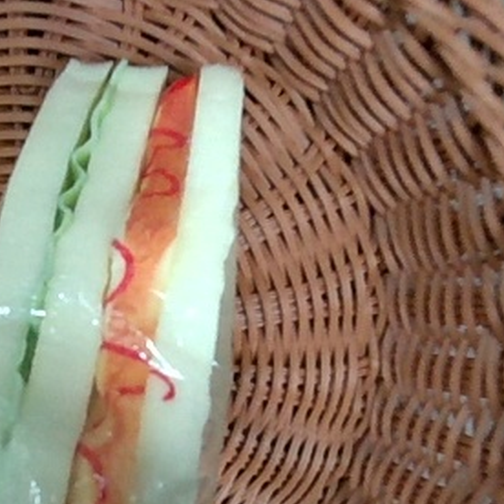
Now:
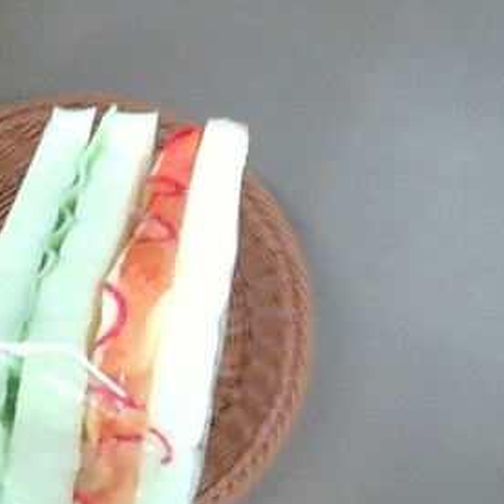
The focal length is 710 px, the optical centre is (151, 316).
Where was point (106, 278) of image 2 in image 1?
moved
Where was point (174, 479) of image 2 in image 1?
moved
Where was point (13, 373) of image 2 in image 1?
moved
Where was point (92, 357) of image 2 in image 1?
moved
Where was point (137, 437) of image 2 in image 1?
moved
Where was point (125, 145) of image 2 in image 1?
moved
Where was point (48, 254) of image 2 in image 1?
moved
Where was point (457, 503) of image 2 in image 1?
out of view
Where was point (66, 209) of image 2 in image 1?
moved
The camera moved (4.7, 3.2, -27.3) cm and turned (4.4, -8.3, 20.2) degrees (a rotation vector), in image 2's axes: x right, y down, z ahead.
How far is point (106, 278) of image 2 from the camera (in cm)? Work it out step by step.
In image 1: it moved, so can't triangulate
Estimated depth ≈ 13.3 cm
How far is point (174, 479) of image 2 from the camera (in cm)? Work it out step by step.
In image 1: it moved, so can't triangulate
Estimated depth ≈ 12.3 cm
